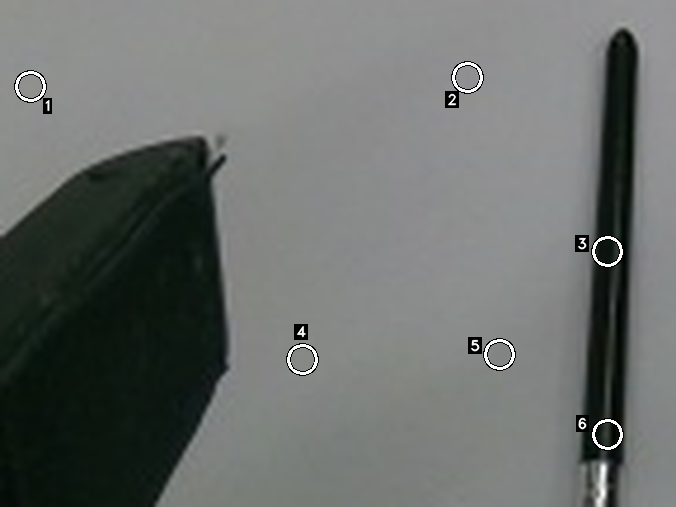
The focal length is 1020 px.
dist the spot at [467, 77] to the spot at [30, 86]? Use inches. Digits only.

4

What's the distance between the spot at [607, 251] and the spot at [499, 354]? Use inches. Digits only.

1

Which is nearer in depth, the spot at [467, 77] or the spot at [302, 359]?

spot at [302, 359]

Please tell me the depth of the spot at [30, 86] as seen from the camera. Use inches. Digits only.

9

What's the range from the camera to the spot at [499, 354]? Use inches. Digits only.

7

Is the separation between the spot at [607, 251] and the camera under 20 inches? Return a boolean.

True

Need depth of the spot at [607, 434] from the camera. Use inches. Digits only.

7

